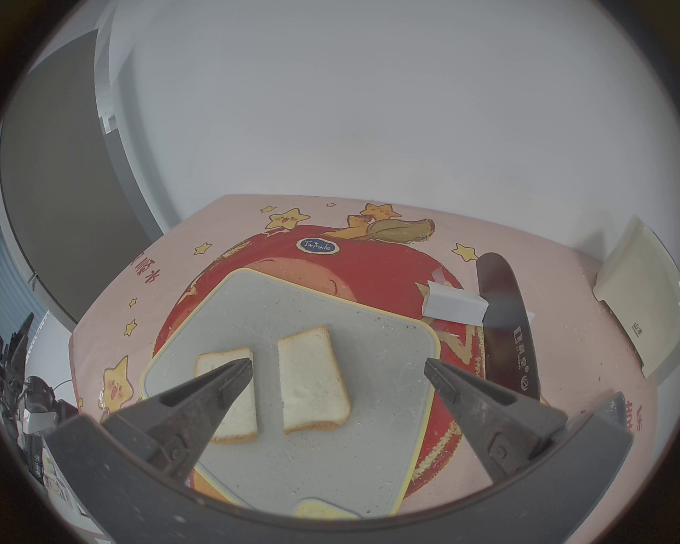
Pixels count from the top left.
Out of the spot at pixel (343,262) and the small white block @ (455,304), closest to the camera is the small white block @ (455,304).
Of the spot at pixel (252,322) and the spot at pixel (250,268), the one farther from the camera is the spot at pixel (250,268).
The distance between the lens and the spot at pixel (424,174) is 29.6 cm.
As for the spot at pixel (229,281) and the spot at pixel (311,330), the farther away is the spot at pixel (229,281).
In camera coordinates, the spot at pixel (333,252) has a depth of 25.0 cm.
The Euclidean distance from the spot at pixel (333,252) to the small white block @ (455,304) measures 16.1 cm.
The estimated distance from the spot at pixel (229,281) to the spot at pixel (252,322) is 8.1 cm.
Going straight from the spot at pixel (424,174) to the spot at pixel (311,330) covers 32.7 cm.
